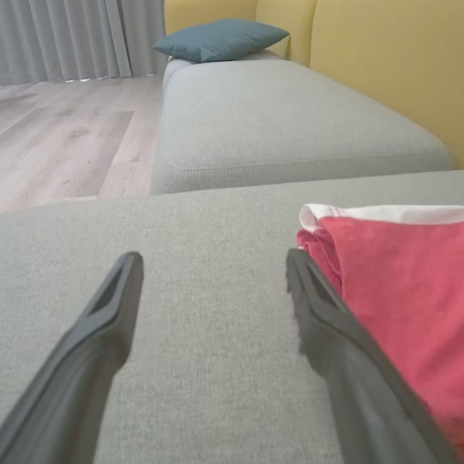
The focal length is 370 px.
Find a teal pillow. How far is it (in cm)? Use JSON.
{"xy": [227, 39], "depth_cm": 157.9}
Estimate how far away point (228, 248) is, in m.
0.339
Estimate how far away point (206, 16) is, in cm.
255.2
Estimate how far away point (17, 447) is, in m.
0.053
